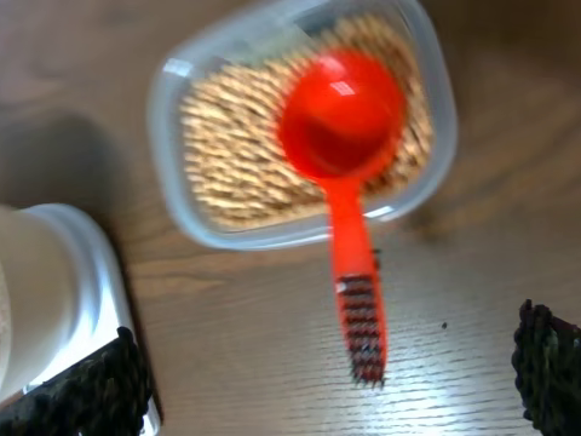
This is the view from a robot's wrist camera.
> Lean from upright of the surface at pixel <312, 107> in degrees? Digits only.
83
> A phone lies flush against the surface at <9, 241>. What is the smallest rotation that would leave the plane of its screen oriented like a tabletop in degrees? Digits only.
75
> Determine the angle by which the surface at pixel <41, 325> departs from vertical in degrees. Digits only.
17
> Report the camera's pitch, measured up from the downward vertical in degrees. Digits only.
27
